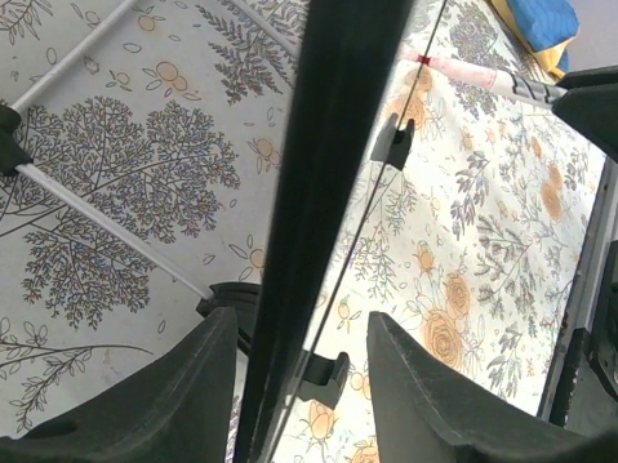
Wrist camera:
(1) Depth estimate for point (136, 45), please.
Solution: Roughly 25 cm.
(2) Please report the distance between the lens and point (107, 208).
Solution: Roughly 22 cm.
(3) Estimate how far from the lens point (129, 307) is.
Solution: Roughly 21 cm.
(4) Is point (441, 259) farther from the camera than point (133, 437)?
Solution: Yes.
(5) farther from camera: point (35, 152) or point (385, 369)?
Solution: Point (35, 152).
